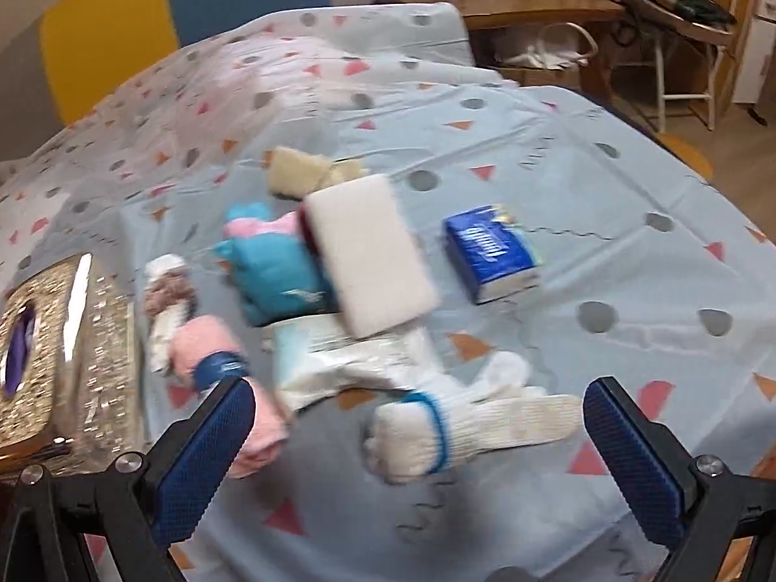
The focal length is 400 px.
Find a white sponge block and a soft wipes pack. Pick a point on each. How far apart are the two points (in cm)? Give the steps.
White sponge block: at (369, 254), depth ≈ 24.7 cm
Soft wipes pack: at (330, 359), depth ≈ 23.2 cm
Difference across the image ≈ 6.7 cm
Depth difference = 24.7 - 23.2 = 1.5 cm
Straight-line distance = √(difference across the image² + depth difference²) = √(6.7² + 1.5²) = 6.9 cm
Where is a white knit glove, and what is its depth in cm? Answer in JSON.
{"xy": [473, 427], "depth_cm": 19.4}
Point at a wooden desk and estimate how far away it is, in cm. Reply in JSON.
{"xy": [512, 0], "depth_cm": 80.1}
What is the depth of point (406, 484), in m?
0.21
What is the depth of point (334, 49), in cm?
61.5
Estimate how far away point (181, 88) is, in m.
0.60
